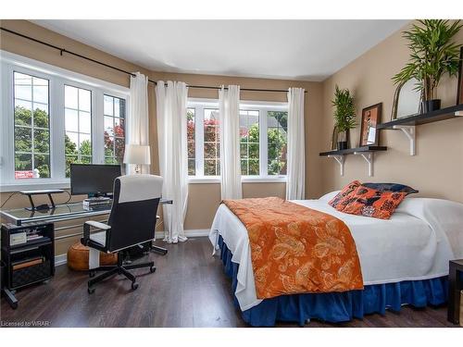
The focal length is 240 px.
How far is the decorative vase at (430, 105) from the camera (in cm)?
214.5
